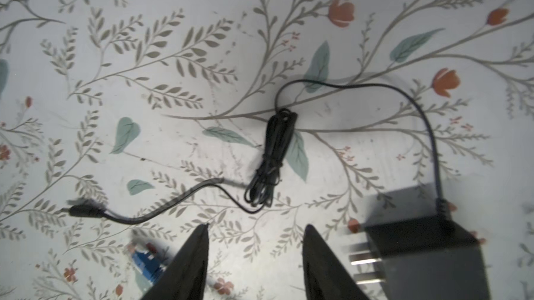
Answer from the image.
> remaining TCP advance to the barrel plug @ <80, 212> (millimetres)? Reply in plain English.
The remaining forward travel before the fingers are even with the barrel plug @ <80, 212> is 52mm.
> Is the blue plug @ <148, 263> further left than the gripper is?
yes
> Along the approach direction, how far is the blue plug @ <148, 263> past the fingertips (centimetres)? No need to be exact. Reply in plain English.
Counting only the direction the gripper points, the blue plug @ <148, 263> is ahead of the jaw tips by 3cm.
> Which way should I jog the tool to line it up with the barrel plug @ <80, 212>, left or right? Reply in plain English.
The lateral correction needed for the barrel plug @ <80, 212> is to the left.
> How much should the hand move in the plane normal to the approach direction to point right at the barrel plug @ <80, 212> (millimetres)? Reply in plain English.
The sideways and vertical offset from the gripper's axis to the barrel plug @ <80, 212> is 139mm to the left and 45mm down.
